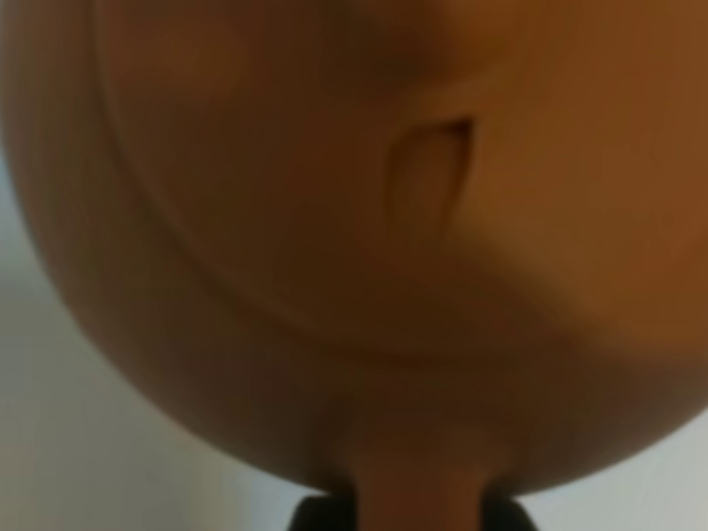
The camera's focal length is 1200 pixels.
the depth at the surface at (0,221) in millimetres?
245 mm.
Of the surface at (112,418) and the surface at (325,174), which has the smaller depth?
The surface at (325,174).
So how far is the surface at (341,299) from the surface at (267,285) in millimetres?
6 mm.
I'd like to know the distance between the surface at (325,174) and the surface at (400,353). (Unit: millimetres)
16 mm.
